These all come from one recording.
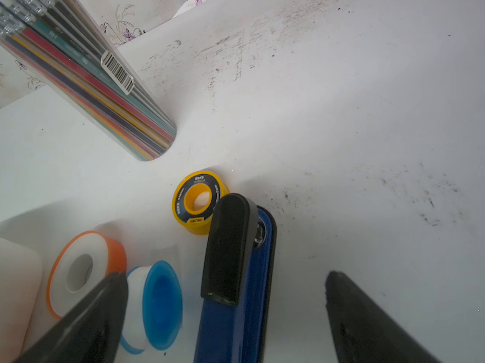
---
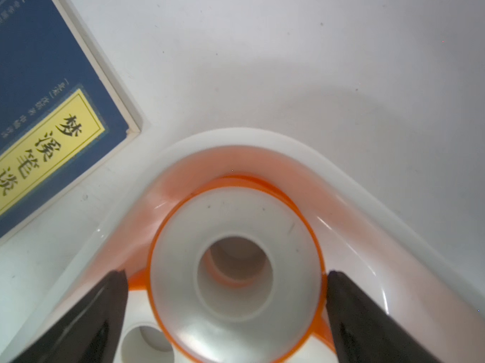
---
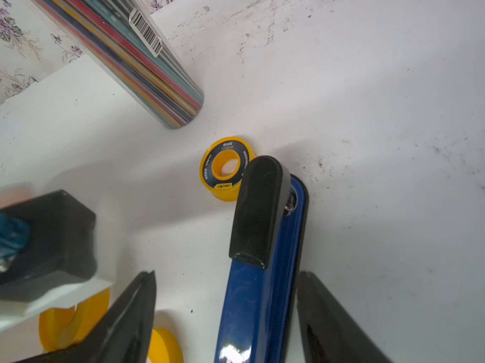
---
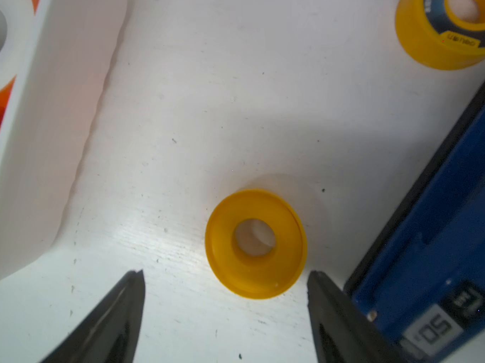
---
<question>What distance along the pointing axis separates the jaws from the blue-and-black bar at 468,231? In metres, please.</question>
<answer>0.012 meters</answer>
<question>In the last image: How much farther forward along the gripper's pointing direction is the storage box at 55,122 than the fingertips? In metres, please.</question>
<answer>0.061 meters</answer>
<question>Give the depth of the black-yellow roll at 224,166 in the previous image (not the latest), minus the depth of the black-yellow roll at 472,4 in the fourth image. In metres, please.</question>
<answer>0.099 meters</answer>
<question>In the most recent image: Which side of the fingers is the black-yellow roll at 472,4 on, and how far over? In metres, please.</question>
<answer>right by 0.136 meters</answer>
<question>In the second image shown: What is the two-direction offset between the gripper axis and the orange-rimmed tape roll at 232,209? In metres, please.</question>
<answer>right by 0.004 meters / up by 0.025 meters</answer>
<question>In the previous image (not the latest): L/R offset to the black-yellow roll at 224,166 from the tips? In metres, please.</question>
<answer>right by 0.002 meters</answer>
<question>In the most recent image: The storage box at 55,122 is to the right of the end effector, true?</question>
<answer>no</answer>
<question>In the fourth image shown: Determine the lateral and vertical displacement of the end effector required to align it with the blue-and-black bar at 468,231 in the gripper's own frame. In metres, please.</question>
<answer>right by 0.101 meters / up by 0.016 meters</answer>
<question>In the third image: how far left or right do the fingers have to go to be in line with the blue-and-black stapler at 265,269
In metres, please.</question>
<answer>right by 0.025 meters</answer>
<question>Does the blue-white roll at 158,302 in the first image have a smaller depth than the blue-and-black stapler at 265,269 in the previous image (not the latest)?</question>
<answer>no</answer>
